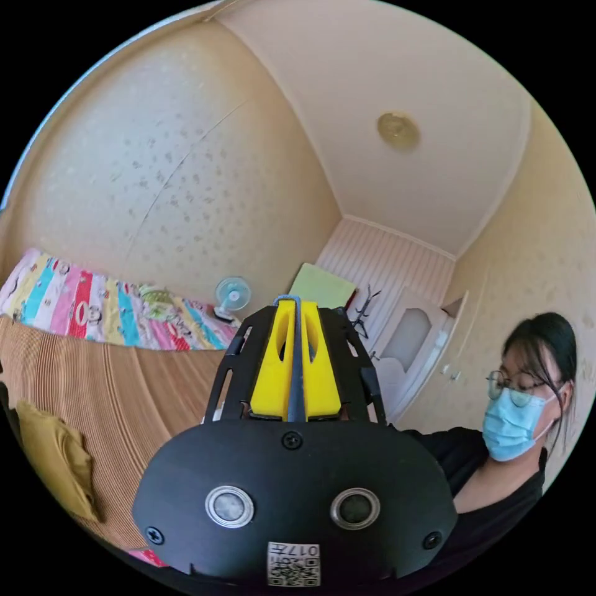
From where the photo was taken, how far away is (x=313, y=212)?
2457mm

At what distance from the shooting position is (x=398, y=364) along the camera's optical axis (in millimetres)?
2340

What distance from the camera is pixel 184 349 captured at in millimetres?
913

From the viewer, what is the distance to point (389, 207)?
7.737 feet

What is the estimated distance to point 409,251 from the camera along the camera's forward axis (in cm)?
272.3

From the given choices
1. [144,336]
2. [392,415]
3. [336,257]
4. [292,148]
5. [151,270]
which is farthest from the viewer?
[336,257]

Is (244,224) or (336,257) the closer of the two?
(244,224)

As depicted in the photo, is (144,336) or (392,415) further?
(392,415)

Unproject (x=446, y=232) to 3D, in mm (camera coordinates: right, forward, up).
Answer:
(2297, 2076, 1135)

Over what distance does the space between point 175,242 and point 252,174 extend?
38.67 inches

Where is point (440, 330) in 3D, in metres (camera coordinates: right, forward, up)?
(2.208, 2.254, -0.420)

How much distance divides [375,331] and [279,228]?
6.853 feet

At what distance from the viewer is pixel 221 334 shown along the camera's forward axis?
54.61 inches

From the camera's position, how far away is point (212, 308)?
69.46 inches

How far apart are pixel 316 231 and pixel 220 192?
5.892ft

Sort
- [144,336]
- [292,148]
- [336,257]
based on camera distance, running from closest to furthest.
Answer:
[144,336] → [292,148] → [336,257]

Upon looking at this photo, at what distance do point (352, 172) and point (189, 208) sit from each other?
7.070 ft

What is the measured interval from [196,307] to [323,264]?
229.9 cm

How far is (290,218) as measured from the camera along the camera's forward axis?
84.93 inches

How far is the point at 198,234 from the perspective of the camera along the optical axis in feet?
4.397

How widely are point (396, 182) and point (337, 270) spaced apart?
1743mm

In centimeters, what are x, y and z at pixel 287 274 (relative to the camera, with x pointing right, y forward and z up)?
(-22.4, 271.9, 45.7)
